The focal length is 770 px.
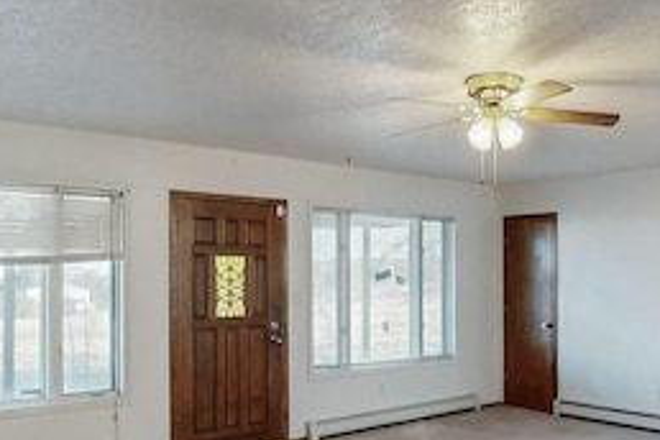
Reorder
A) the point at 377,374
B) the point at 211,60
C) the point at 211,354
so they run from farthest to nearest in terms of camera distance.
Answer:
the point at 377,374
the point at 211,354
the point at 211,60

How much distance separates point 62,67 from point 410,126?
229 cm

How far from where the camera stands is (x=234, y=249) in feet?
19.6

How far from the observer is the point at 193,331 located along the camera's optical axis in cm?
567

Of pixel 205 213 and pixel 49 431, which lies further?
pixel 205 213

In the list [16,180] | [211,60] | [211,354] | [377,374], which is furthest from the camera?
[377,374]

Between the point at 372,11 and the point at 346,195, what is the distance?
3921 millimetres

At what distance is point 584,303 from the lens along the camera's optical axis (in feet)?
24.3

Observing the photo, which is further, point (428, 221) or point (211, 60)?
point (428, 221)

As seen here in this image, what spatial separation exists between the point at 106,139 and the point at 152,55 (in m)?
1.96

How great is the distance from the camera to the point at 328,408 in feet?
21.3

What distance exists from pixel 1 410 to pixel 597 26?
394cm

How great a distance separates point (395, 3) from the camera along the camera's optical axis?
2842 mm

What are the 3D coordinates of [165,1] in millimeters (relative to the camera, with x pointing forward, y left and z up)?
(2812, 600, 780)

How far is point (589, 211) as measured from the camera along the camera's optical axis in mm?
7410

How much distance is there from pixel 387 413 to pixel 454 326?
1.24 metres

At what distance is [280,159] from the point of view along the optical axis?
6.31 meters

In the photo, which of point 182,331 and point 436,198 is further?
point 436,198

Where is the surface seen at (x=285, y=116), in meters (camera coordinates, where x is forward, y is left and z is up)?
(4.70, 0.28, 0.61)

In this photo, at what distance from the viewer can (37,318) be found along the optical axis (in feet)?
16.1

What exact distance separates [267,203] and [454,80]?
267 cm

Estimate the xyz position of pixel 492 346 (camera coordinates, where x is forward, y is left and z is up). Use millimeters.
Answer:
(8008, -1678, -1336)

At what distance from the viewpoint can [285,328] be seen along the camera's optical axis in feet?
20.5
